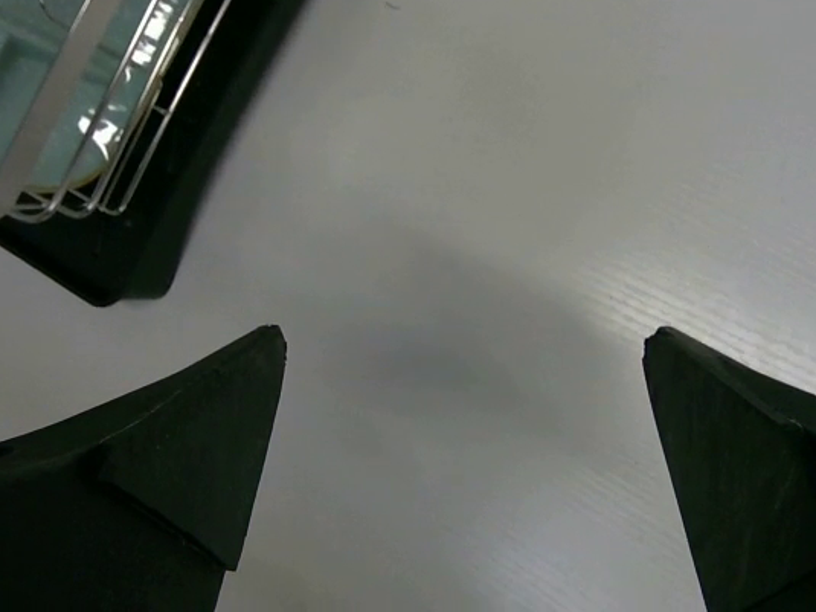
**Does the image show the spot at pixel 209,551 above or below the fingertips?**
The spot at pixel 209,551 appears below the fingertips in the image.

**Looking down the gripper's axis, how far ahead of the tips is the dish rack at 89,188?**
Close to 15.8 centimeters.

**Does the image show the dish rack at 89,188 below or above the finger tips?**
The dish rack at 89,188 appears above the finger tips in the image.

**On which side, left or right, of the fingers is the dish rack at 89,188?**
Pretty sure it's left.

